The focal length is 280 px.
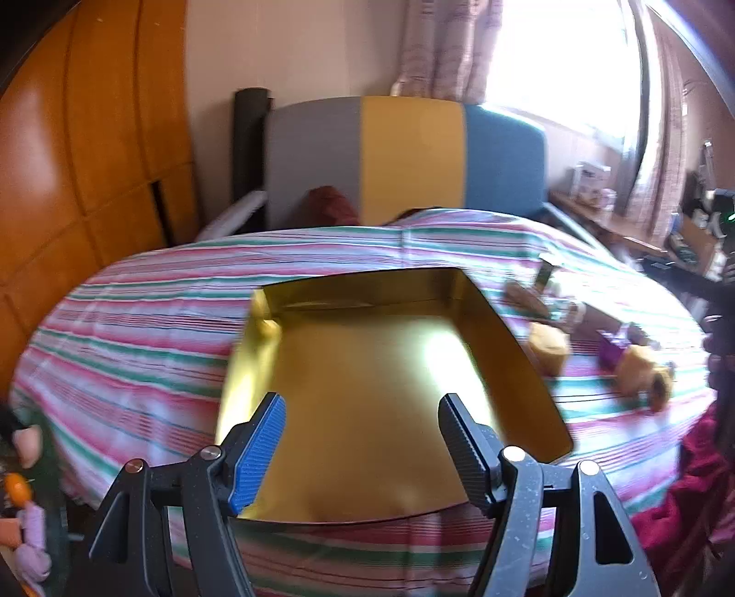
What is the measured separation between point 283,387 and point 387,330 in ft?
0.459

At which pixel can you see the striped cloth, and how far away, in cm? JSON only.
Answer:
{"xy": [138, 331], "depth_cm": 34.5}

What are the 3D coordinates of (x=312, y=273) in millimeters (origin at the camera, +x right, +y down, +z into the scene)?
(-80, -72, 442)

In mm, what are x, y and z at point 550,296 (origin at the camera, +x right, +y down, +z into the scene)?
(294, -35, 369)

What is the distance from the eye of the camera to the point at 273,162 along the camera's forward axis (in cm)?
90.9

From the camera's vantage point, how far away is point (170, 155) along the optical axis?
2.863 ft

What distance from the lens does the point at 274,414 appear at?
4.02 inches

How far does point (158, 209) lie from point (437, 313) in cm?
116.7

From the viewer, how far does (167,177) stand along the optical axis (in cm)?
89.0

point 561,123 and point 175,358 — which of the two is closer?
point 175,358

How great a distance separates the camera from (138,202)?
75.6 centimetres

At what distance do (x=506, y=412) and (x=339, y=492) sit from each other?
6.83 inches

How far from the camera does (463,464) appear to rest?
0.080m

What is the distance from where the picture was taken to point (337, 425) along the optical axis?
0.246 metres

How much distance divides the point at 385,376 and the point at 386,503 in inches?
5.20

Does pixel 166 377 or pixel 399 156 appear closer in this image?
pixel 166 377

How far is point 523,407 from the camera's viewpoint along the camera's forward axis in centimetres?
22.9

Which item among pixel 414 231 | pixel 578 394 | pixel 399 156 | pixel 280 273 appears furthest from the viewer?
pixel 399 156
